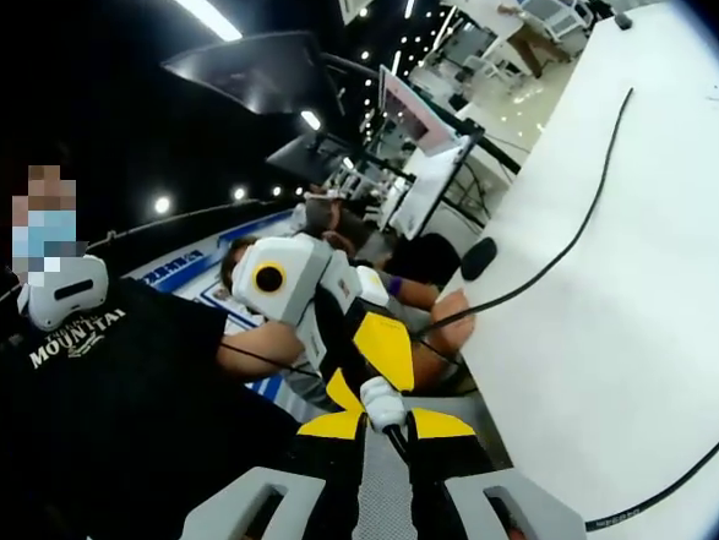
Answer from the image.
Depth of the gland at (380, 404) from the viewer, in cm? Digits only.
10.8

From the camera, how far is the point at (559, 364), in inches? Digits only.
8.2

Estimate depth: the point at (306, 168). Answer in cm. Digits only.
117.1

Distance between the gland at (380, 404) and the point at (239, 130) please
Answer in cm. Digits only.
285.1

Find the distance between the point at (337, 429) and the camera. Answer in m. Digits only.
0.081

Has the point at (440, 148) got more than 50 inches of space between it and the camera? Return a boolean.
False

